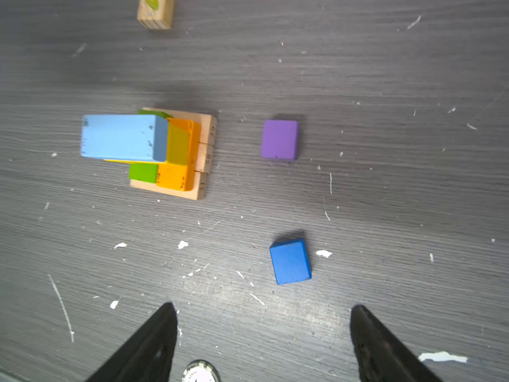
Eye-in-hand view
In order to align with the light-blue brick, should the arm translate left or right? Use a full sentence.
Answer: To reach the light-blue brick, the hand has to go left.
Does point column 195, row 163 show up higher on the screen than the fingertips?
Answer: Yes.
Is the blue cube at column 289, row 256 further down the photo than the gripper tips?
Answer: No.
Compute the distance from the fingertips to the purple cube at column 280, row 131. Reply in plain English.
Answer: Distance from the fingertips to the purple cube at column 280, row 131: 13.6 cm.
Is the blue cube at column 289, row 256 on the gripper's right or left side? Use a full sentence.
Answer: With the gripper as reference, the blue cube at column 289, row 256 sits to the right.
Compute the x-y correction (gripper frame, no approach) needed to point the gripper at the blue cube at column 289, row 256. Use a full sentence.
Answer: In the gripper's frame, pointing the fingers straight at the blue cube at column 289, row 256 calls for a shift of 2.3 cm right and 4.6 cm down.
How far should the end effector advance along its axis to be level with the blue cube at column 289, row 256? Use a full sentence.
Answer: Along the gripper's pointing direction, the blue cube at column 289, row 256 lies ahead of the fingertips by 8.1 cm.
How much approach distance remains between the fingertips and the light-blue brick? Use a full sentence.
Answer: Projected onto the approach axis, the distance from the fingertips to the light-blue brick comes to 9.1 cm.
